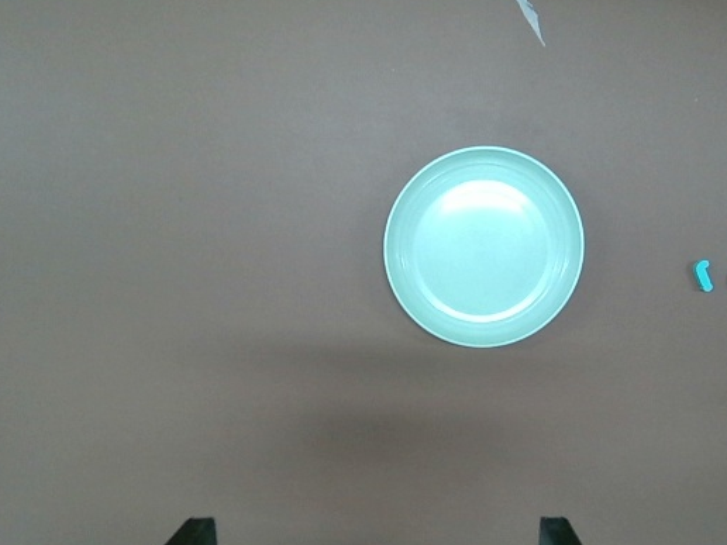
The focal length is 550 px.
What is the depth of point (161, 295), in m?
0.573
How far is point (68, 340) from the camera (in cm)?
58.1
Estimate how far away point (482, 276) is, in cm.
56.3
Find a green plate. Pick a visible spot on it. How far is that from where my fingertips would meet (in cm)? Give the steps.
Where the fingertips would meet: pixel (380, 529), depth ≈ 16.4 cm
Green plate: pixel (483, 231), depth ≈ 55.6 cm
Forward = object depth - fingertip depth = 55.6 - 16.4 = 39.2 cm
Right of the fingertips ≈ 8.1 cm
Down from the fingertips ≈ -15.5 cm
Distance = sqrt(forward^2 + right^2 + down^2) = sqrt(39.2^2 + 8.1^2 + (-15.5)^2) = 42.9 cm
